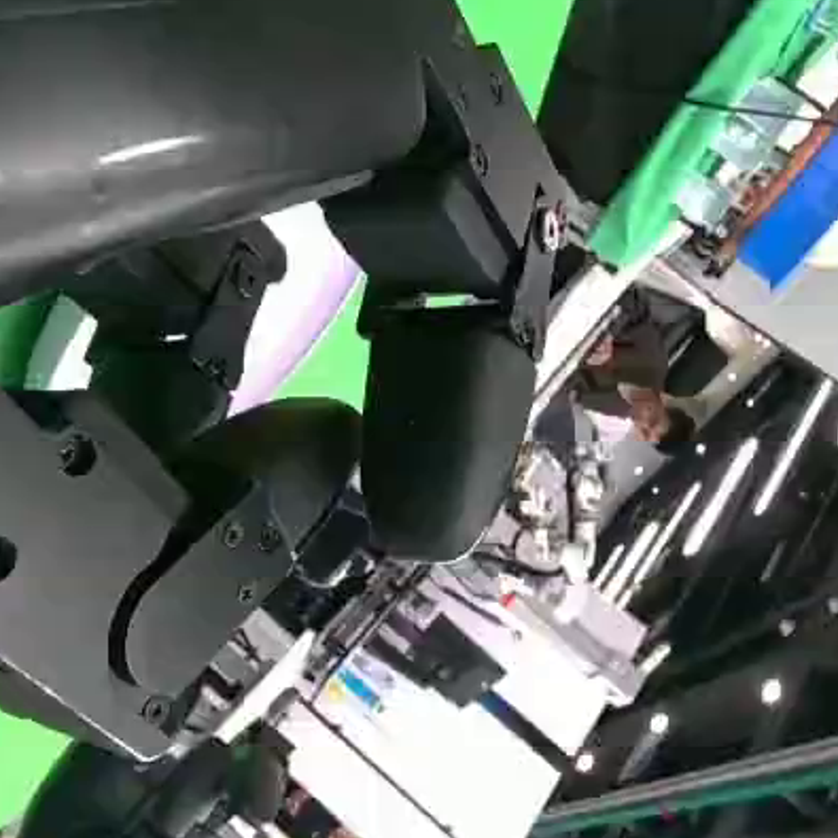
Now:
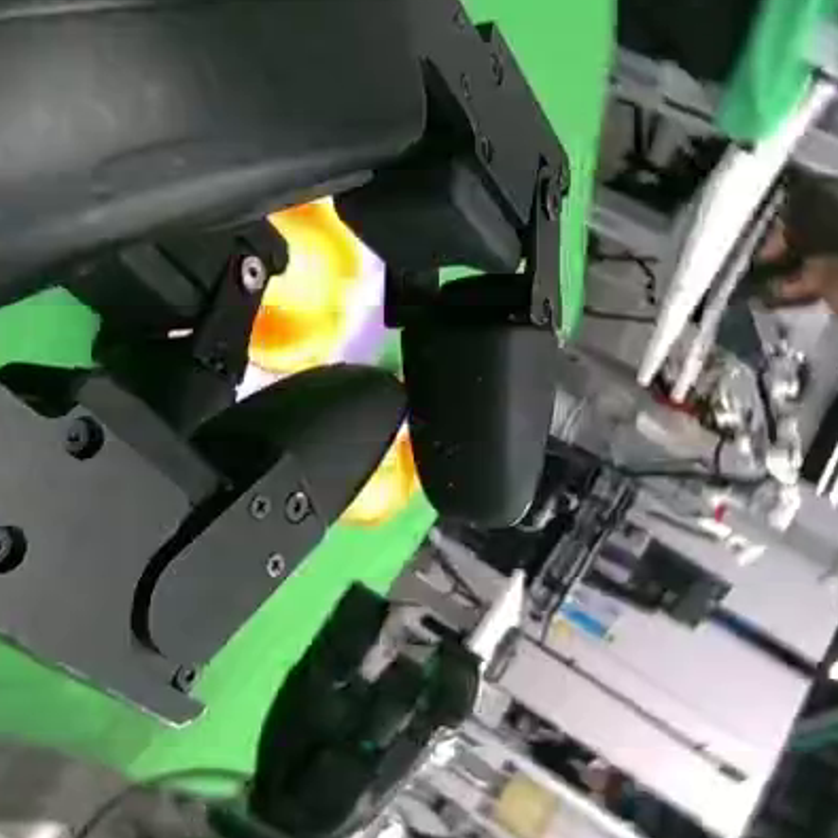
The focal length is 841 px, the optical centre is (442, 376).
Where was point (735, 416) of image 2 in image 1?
[537, 507]
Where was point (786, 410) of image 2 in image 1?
[587, 510]
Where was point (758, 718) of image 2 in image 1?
[505, 805]
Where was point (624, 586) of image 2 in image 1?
[403, 657]
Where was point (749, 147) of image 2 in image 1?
[613, 269]
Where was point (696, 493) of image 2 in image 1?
[491, 576]
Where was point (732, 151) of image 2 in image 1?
[596, 271]
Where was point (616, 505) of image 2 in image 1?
[410, 575]
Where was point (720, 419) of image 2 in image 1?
[522, 507]
